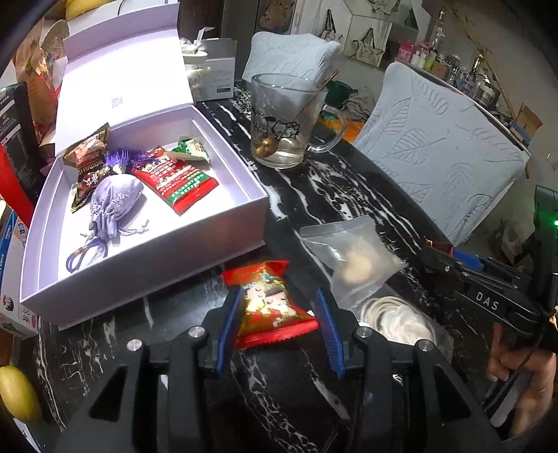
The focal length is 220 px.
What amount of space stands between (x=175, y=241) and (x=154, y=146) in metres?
0.218

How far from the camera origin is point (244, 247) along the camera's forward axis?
0.179 meters

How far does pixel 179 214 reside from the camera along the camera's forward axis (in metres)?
0.194

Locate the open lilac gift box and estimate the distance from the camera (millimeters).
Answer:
(223, 240), 155 millimeters

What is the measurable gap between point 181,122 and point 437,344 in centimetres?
41.4

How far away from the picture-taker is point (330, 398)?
11.9 centimetres

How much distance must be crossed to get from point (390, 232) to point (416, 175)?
33.3 cm

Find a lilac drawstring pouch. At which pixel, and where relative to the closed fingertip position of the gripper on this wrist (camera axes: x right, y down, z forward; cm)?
(113, 202), offset (-15.3, -6.6, 2.5)

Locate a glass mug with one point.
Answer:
(286, 122)

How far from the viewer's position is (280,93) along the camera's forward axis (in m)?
0.177

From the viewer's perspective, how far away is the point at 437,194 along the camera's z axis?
40.8cm

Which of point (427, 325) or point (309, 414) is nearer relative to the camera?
point (309, 414)

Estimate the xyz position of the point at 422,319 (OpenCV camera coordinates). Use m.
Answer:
(0.132, 0.076, 0.153)

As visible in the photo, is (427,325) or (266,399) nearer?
(266,399)

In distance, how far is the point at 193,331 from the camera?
7.5 centimetres

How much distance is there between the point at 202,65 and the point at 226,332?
0.426m

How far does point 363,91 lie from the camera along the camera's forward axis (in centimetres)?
161.4

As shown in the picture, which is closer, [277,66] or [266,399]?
[266,399]

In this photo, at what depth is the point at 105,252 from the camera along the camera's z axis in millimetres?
151

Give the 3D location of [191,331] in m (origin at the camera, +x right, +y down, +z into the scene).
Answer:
(-0.034, 0.038, 0.074)
